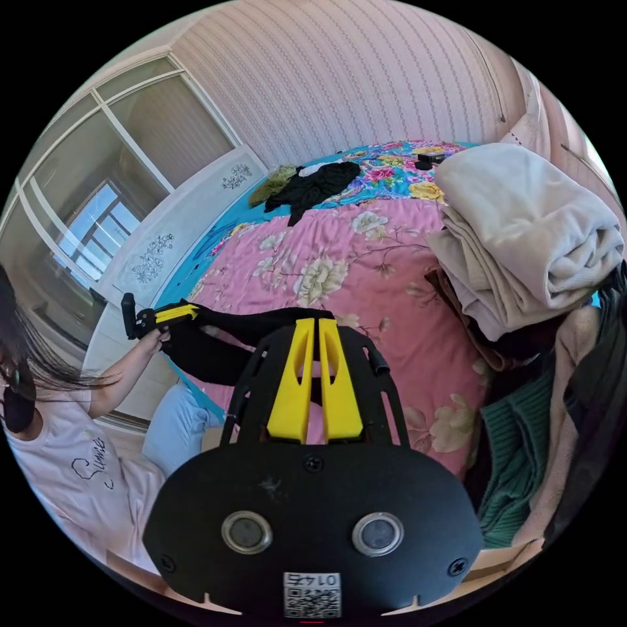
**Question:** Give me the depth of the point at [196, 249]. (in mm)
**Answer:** 1202

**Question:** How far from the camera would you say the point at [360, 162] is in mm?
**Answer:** 877

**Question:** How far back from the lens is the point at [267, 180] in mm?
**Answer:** 1148

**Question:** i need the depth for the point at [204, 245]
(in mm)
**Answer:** 1192

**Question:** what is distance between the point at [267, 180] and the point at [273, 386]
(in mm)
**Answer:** 1570

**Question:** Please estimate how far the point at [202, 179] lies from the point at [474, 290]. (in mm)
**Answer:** 1896

